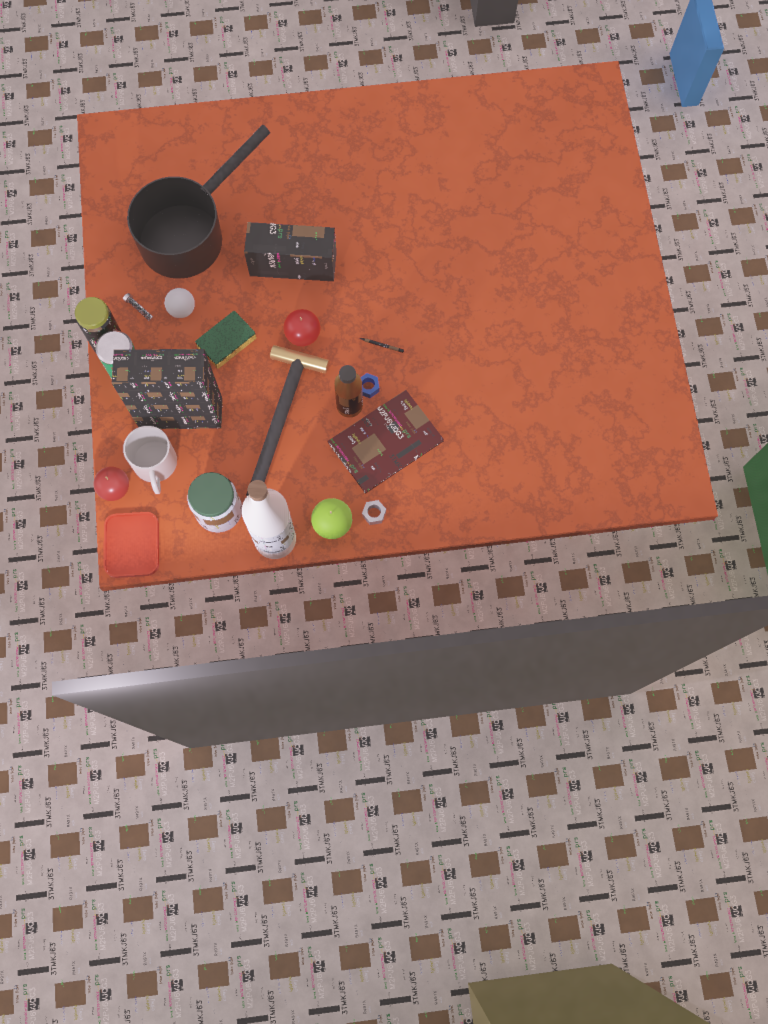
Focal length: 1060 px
Report the depth value at point (255,458). Use feet.
6.5 ft

How far off is the book at (385,441) from whoever took this picture in feet?
6.5 ft

Which is closer: the bolt at (137,306), point (239,903)?
the bolt at (137,306)

distance camera the hammer at (285,402)
Use feet.
6.5 ft

What's the distance to point (741,275) from the camera position in feet?
10.2 ft

How far is the nut at (372,380) from where the picture was taken in feet?
6.6 ft

what depth is point (340,535) at
Use feet.
6.2 ft

Of point (198,226) and point (343,575), which sits deeper in the scene?
point (343,575)

